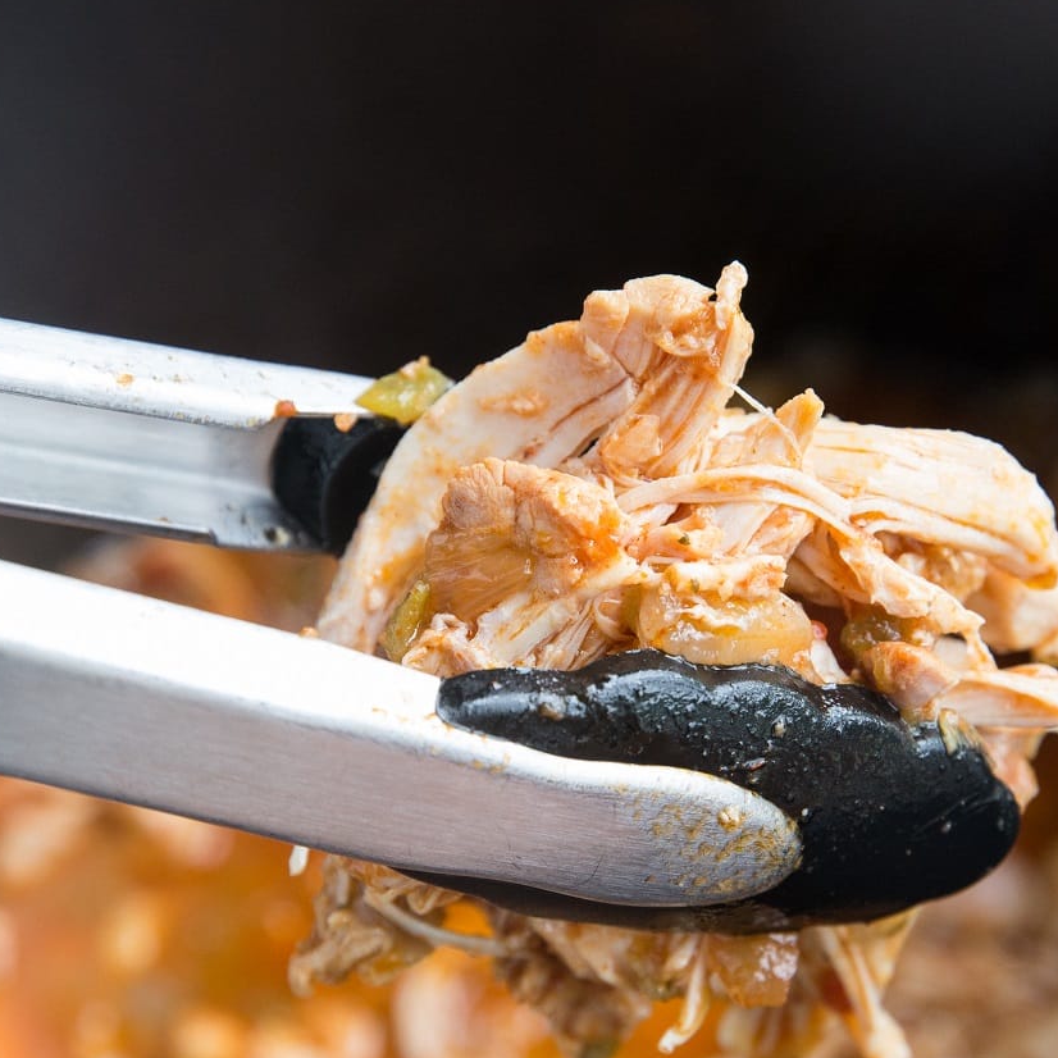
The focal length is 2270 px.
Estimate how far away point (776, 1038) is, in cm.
32.2
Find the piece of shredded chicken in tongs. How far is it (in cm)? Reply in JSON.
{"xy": [702, 575], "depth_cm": 25.8}
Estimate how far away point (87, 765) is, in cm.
22.9
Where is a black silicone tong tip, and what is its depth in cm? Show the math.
Location: (779, 751)
Endpoints: (447, 682), (1009, 847)
Size in pixels = sqrt((1009 - 447)**2 + (847 - 682)**2) = 586 px
Physical size ~ 6.6 cm
Distance from the camera = focal length * physical size / size in pixels = 2270 * 6.6 / 586 = 25.6 cm
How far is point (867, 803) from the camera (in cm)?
26.0
